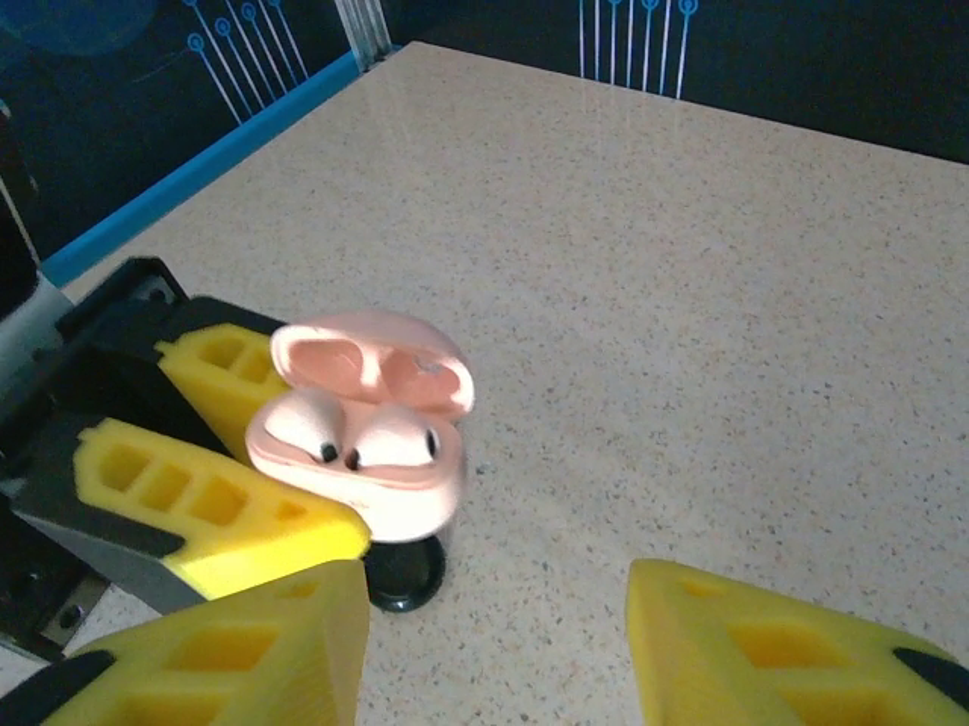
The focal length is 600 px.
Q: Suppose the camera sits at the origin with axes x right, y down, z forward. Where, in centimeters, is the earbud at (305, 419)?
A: (-3.8, 1.1, 12.4)
